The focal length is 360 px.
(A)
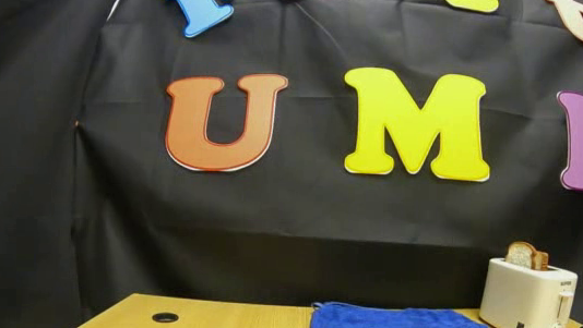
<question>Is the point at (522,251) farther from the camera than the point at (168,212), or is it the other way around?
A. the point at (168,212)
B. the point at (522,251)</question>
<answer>A</answer>
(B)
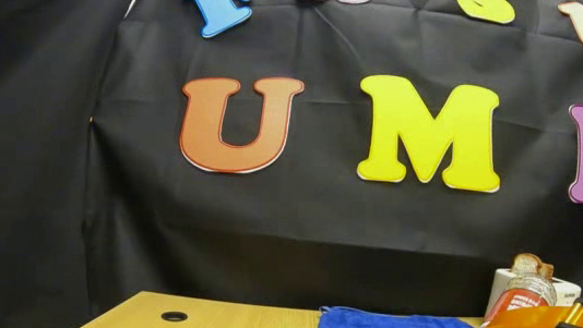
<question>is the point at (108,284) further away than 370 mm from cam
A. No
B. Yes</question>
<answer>B</answer>
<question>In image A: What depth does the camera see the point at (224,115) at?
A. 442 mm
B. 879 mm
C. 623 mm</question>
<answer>B</answer>
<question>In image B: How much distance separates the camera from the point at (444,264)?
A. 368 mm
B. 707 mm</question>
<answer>B</answer>
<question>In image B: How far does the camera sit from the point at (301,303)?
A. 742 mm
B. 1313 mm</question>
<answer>A</answer>
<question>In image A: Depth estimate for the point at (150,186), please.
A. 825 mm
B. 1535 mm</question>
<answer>A</answer>
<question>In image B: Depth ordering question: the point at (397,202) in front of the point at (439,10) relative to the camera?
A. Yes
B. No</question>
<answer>A</answer>
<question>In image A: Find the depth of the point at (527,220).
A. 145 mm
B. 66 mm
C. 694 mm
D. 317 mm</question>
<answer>C</answer>
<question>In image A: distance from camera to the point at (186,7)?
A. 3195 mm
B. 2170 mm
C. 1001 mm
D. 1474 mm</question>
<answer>C</answer>
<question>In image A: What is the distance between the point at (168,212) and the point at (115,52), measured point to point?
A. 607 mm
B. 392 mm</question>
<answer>A</answer>
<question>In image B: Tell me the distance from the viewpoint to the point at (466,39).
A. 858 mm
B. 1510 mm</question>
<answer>A</answer>
